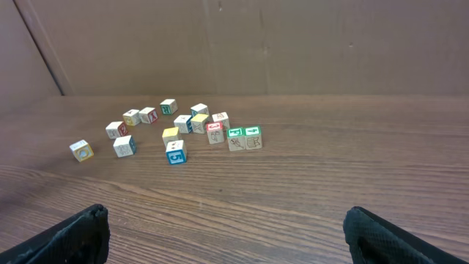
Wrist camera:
Input: Seen from the reverse side of a transparent slide of this photo, which side of the green-faced cube at 235,133 is the pale picture cube at 124,143 on: right or left?
Output: right
Input: If you walked around to the far side and faced the camera, would the pale picture cube at 124,143 be on your right or left relative to the green-faced cube at 235,133?
Output: right
